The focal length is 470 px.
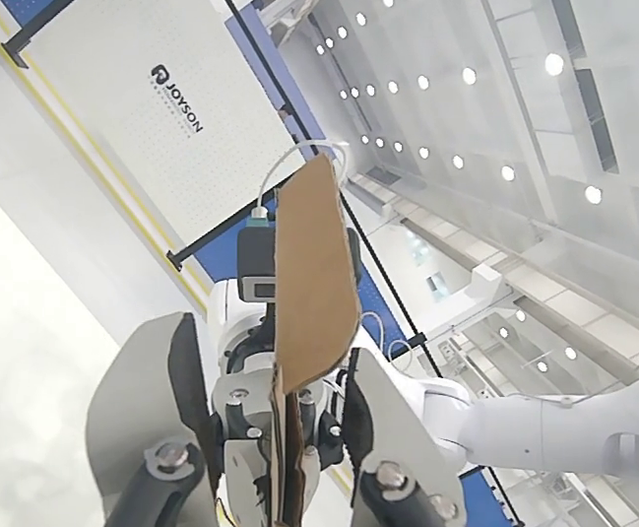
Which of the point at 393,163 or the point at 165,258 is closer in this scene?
the point at 165,258

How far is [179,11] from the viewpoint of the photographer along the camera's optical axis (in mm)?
2630

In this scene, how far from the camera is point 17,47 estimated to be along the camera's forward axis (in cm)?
258.0

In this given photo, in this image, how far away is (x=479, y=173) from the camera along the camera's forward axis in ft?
23.29

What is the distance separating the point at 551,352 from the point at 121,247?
590.5 cm

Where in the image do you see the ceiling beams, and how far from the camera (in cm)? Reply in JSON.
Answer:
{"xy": [572, 61], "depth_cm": 489.5}

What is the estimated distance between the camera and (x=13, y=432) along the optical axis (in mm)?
363

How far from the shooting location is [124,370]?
0.340 ft

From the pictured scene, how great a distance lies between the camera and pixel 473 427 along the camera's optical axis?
0.55 meters

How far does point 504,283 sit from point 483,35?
3.05 meters

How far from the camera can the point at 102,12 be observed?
259.2 centimetres

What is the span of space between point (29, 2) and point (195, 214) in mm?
1345

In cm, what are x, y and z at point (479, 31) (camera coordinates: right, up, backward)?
(171.6, 248.0, -571.6)

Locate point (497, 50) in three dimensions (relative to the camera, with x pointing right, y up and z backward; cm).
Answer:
(188.7, 223.0, -559.7)

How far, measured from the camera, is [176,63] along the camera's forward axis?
269.4 cm

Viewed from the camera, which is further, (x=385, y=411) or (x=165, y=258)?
(x=165, y=258)

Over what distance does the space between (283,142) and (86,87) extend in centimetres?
112.0
